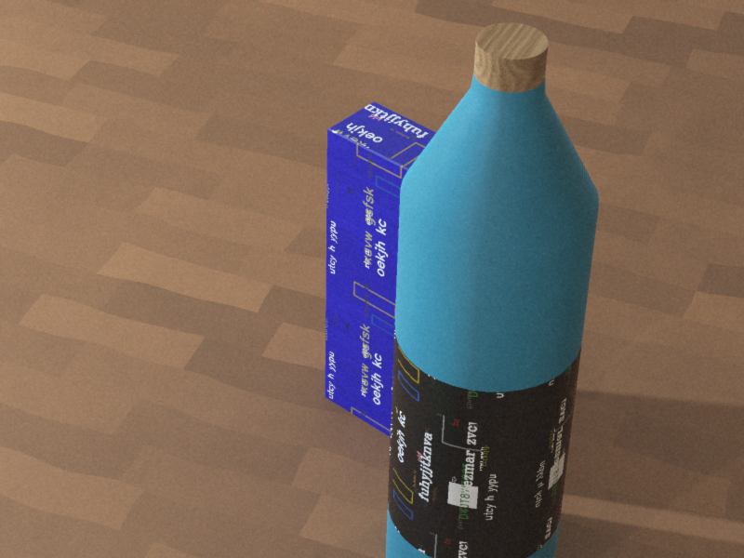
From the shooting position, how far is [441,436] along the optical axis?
0.828m

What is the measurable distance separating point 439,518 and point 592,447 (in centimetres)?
16.9

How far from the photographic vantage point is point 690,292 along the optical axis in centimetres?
111.4

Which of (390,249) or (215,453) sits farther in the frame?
(215,453)

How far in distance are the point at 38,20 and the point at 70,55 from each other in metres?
0.058

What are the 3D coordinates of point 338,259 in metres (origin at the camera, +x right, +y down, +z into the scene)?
(-0.018, -0.010, 0.960)

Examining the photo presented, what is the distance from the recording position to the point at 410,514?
0.874 meters

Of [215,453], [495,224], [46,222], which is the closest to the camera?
[495,224]

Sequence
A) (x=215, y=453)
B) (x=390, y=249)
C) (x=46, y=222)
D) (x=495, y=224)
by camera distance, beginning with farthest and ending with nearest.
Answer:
1. (x=46, y=222)
2. (x=215, y=453)
3. (x=390, y=249)
4. (x=495, y=224)

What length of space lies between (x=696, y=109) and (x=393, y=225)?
1.439ft

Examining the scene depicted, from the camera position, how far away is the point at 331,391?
1.022 m

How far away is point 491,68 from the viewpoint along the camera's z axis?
2.415 ft

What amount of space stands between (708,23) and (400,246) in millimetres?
656

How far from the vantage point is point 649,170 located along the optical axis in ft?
3.999

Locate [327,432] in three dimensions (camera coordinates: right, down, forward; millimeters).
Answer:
(-25, 87, 1006)

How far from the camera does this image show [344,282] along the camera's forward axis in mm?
965

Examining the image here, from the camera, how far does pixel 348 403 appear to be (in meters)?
1.016

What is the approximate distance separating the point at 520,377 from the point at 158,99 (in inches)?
21.71

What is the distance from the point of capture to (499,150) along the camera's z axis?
0.748 m

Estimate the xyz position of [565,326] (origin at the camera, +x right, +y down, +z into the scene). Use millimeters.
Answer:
(86, 21, 797)

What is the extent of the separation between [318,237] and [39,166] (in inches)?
8.03

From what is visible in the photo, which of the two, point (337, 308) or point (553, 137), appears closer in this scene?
point (553, 137)

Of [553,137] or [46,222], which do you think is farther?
[46,222]
